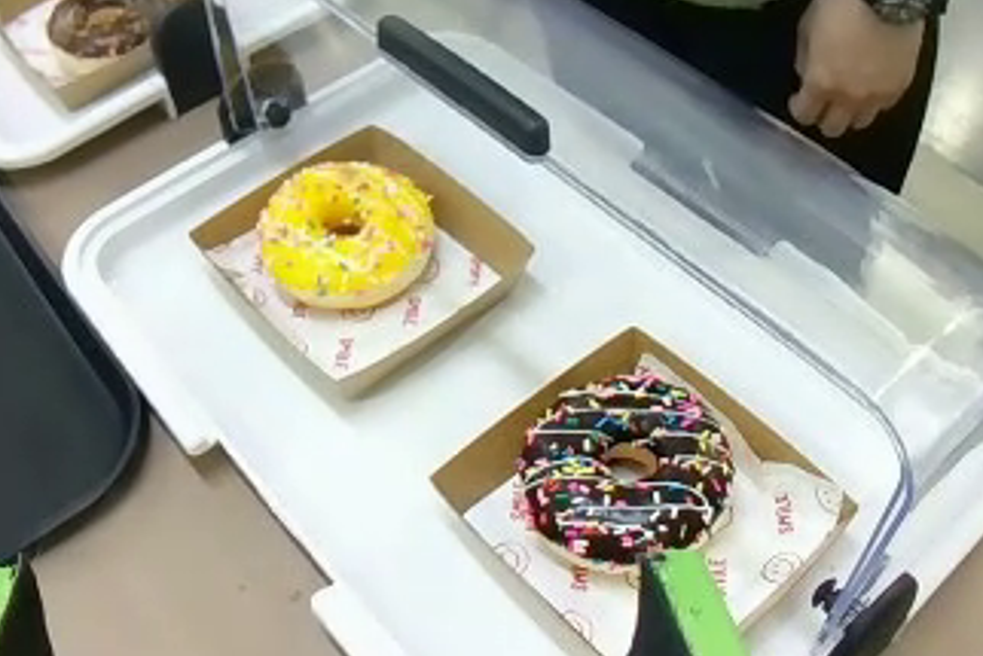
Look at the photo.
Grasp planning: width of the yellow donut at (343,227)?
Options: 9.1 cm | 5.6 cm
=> 9.1 cm
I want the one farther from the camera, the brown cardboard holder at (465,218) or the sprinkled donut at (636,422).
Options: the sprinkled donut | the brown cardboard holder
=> the brown cardboard holder
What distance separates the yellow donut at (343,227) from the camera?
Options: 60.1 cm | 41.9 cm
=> 60.1 cm
